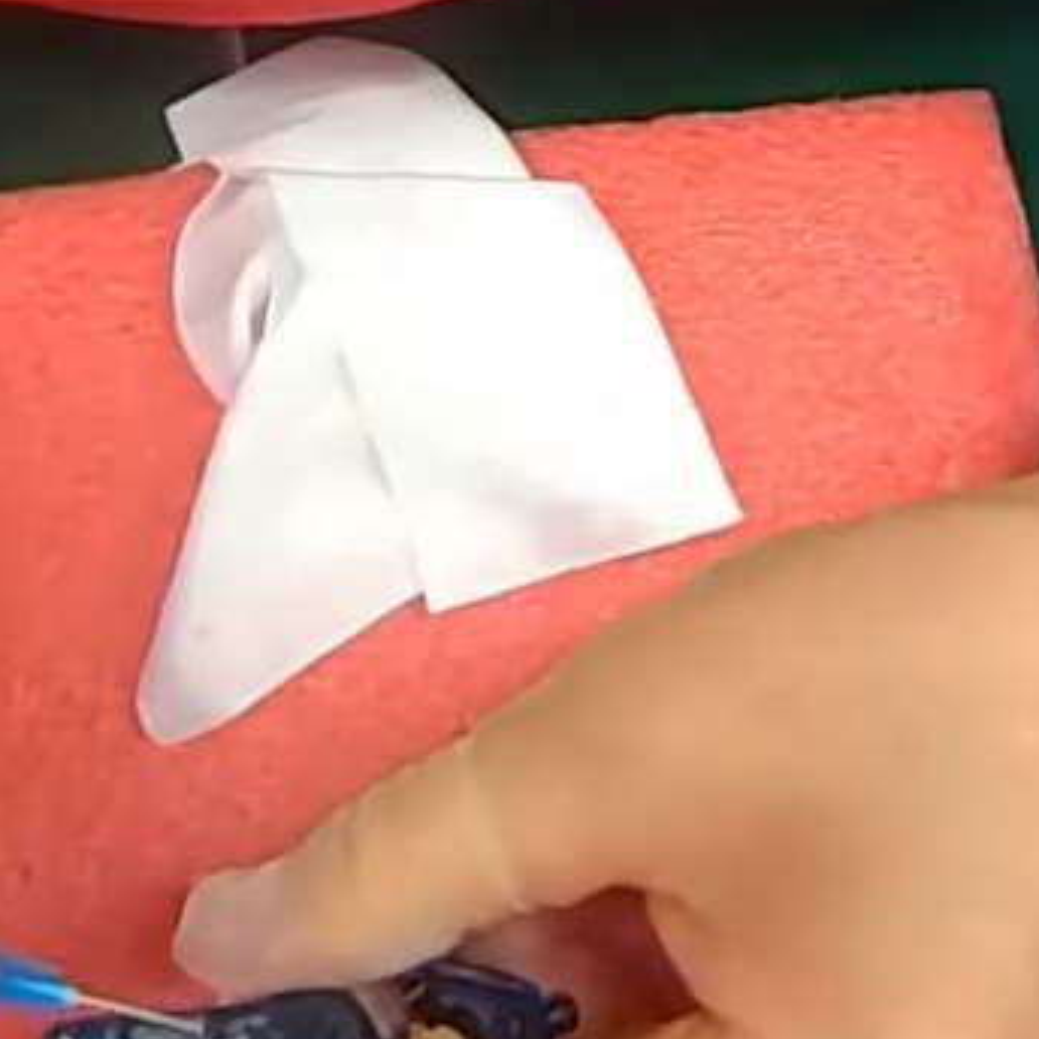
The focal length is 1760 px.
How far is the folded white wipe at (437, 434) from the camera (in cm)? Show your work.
Edges: (268, 54), (264, 700)
Actual size ≈ 8.6 cm
Size in pixels = √((268 - 264)² + (700 - 54)²) = 646 px
Depth = focal length · actual size / size in pixels = 1760 · 8.6 / 646 = 23.4 cm
